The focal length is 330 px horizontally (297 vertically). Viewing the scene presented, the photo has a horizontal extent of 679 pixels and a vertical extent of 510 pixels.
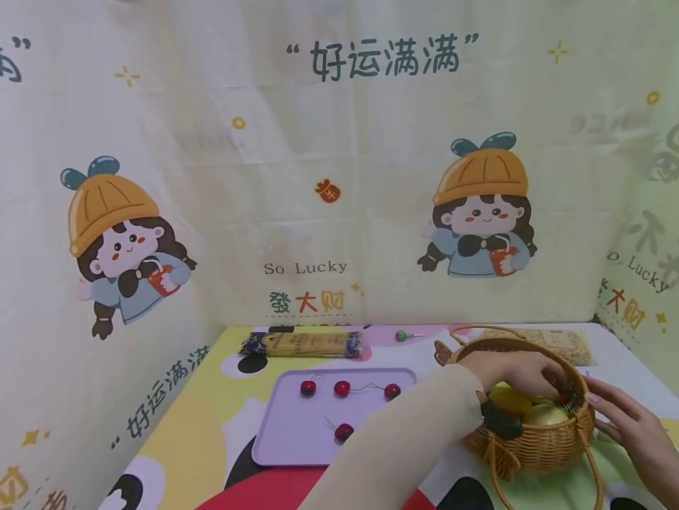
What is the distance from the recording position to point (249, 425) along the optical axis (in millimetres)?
628

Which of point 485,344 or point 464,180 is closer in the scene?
point 485,344

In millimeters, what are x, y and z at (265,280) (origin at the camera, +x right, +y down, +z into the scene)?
(-190, 73, 868)

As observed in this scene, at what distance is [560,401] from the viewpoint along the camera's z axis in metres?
0.53

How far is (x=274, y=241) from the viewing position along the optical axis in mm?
825

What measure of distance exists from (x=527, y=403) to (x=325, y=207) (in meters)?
0.60

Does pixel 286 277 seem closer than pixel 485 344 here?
No

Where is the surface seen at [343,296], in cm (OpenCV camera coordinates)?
(1.2, 12.2, 86.2)

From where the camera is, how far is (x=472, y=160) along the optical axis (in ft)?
2.22

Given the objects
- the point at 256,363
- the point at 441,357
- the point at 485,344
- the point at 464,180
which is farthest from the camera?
the point at 256,363

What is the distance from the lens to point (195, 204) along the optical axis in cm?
78.2

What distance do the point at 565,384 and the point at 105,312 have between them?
84.5 centimetres

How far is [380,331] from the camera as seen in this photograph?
0.84m

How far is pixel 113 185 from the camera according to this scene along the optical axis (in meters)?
0.67

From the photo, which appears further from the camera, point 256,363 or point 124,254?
point 256,363

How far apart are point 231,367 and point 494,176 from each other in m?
0.76

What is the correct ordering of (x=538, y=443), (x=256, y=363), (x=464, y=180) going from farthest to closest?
1. (x=256, y=363)
2. (x=464, y=180)
3. (x=538, y=443)

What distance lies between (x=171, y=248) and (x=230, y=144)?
0.31 metres

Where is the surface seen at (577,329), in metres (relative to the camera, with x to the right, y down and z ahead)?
(0.557, 0.195, 0.728)

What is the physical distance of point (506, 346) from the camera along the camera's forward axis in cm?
57.4

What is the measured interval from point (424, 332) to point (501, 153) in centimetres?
49.7

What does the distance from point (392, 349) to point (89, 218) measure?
680mm

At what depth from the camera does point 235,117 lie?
0.70m
